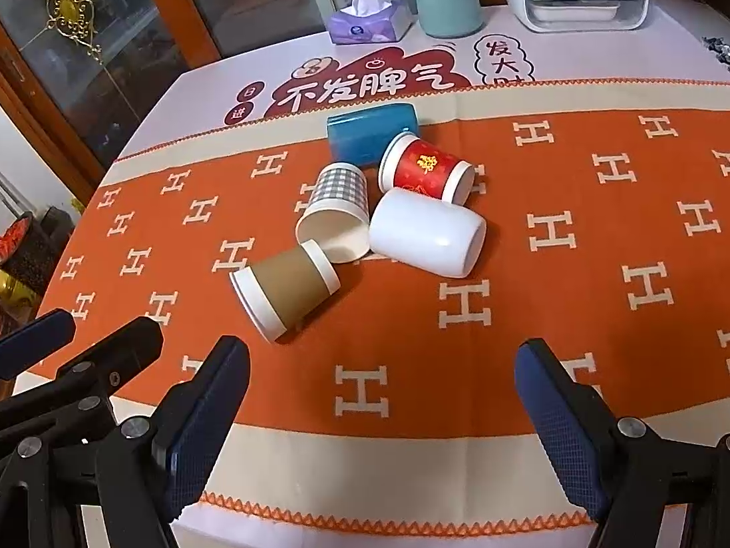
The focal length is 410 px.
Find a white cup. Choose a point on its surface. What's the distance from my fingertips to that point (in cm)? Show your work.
Where the fingertips would meet: at (384, 353), depth ≈ 12.9 cm
White cup: at (432, 235), depth ≈ 45.4 cm
Forward = object depth - fingertip depth = 45.4 - 12.9 = 32.5 cm
Right of the fingertips ≈ 5.6 cm
Down from the fingertips ≈ -4.2 cm
Straight-line distance = √(forward² + right² + down²) = √(32.5² + 5.6² + (-4.2)²) = 33.2 cm
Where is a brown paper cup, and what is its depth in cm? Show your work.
Pixel: (284, 286)
Edge pixels: (245, 310), (329, 261)
Apparent span = √((329 - 245)² + (310 - 261)²) = 97 px
Physical span ≈ 11.2 cm
Distance = focal length × physical span / apparent span = 410 × 11.2 / 97 = 47.3 cm
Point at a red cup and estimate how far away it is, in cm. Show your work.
Pixel: (414, 166)
Edge pixels: (382, 159), (474, 175)
Apparent span = √((474 - 382)² + (175 - 159)²) = 93 px
Physical span ≈ 12.0 cm
Distance = focal length × physical span / apparent span = 410 × 12.0 / 93 = 52.9 cm
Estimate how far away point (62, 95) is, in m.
1.241
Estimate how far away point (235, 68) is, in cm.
104.8
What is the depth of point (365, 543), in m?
0.324
